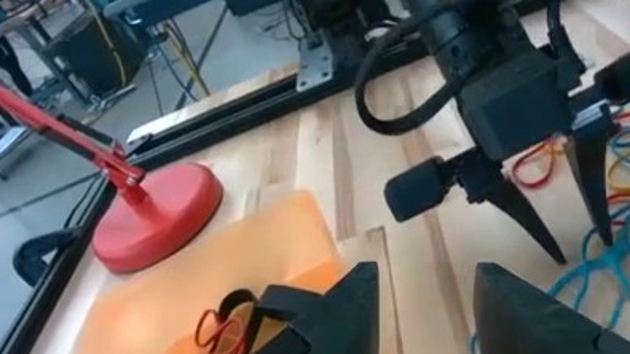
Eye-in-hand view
Question: Quick one: depth of the spot at (535,161), in centimetres?
Answer: 39.4 centimetres.

Question: How far is the spot at (598,31) from me, looking through this camera, in centimetres?
Answer: Somewhere near 49.6 centimetres.

Question: Give the 3D distance separating the spot at (535,161) and the spot at (283,106). Give it in centimetres.
Answer: 36.1 centimetres or so.

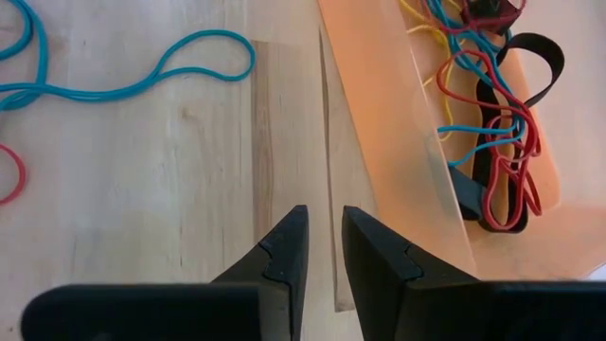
Question: Quick one: depth of the spot at (122,127), in centimetres?
Answer: 14.9 centimetres.

Question: How far is the spot at (216,90) from me, looking through this camera, in centimetres?
Answer: Somewhere near 16.7 centimetres.

Question: Give the 3D distance separating the spot at (528,268) and the spot at (293,38). Give it in centimetres.
Answer: 22.5 centimetres or so.

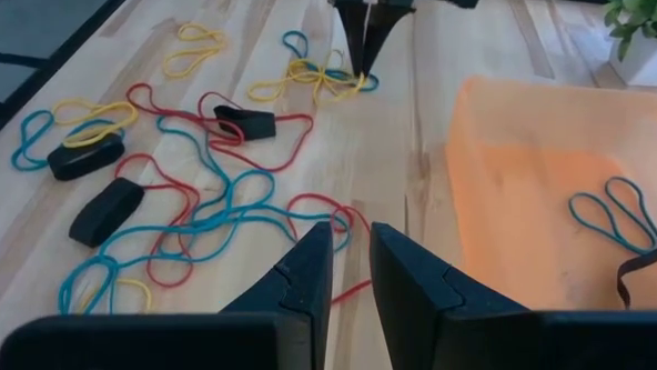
Question: Quick one: depth of the spot at (270,40), in centimetres?
Answer: 42.3 centimetres.

Question: How far is the spot at (609,58) from me, looking through this camera, in centimetres?
Answer: Somewhere near 43.8 centimetres.

Question: Give the 3D distance separating the spot at (270,40) and the spot at (169,31). Give it in centimetres.
Answer: 12.0 centimetres or so.

